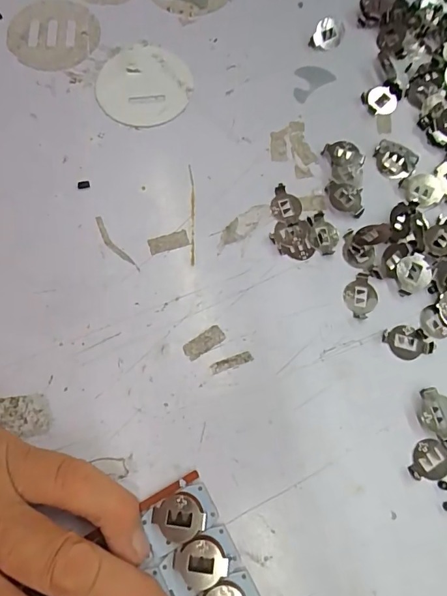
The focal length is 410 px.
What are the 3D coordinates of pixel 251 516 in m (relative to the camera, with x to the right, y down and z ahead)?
(0.012, 0.091, 0.171)

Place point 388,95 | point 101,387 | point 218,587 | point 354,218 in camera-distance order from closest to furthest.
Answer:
point 218,587, point 101,387, point 354,218, point 388,95

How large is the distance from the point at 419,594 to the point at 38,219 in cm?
23.9

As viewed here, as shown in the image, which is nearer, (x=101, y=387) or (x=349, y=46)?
(x=101, y=387)

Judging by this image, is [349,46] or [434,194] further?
[349,46]

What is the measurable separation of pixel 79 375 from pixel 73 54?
0.188m

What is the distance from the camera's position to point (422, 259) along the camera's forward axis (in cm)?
20.1

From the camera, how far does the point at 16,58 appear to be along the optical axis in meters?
0.241

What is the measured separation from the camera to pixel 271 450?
17.9 cm

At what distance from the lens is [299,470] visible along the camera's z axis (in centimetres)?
17.7

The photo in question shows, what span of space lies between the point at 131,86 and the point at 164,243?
99 millimetres

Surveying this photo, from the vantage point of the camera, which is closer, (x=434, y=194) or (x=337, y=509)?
(x=337, y=509)

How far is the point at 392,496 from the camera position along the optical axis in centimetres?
17.4

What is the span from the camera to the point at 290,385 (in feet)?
0.614

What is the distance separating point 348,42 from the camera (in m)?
0.248

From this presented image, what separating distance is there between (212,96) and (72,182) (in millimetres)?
93

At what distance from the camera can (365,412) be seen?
185mm

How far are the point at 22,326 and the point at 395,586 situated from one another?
7.65 inches

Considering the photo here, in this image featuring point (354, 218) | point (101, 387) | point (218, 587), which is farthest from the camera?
point (354, 218)

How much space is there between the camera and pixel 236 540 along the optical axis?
16.8 cm

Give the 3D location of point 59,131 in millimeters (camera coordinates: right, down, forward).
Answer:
(-90, -91, 226)

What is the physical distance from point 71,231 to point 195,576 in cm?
16.4

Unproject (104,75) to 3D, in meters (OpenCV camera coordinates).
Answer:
(-0.069, -0.130, 0.240)
